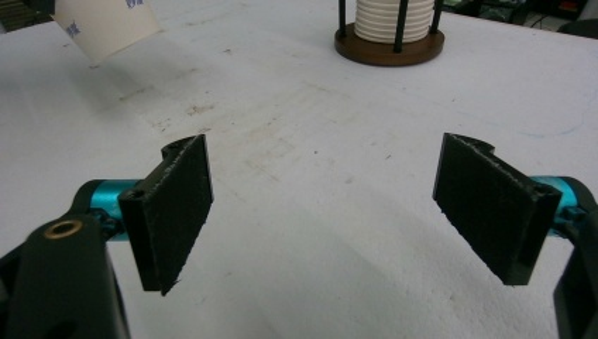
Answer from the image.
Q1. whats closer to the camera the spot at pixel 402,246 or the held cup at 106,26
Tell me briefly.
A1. the spot at pixel 402,246

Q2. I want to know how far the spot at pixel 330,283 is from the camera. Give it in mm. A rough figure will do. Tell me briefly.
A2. 131 millimetres or so.

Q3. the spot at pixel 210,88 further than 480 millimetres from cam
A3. no

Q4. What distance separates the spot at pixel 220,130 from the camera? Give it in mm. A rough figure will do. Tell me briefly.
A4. 217 millimetres or so.

